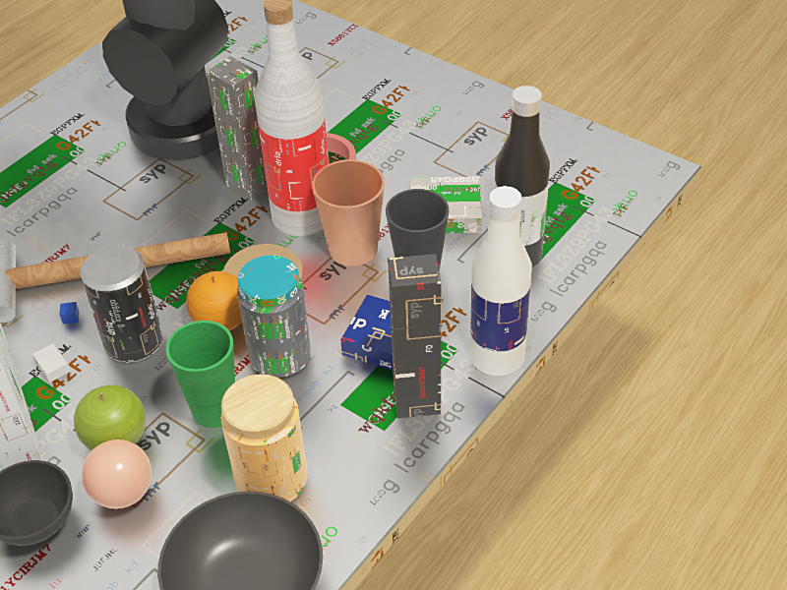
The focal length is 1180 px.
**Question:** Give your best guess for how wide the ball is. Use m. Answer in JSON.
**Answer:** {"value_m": 0.06}

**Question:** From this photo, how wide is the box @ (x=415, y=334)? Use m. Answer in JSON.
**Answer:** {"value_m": 0.05}

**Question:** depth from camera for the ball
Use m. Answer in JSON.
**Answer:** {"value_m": 1.12}

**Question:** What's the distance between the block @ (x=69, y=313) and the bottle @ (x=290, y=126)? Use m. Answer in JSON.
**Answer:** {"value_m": 0.33}

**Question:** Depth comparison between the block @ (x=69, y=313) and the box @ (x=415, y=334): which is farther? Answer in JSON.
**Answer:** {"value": "block"}

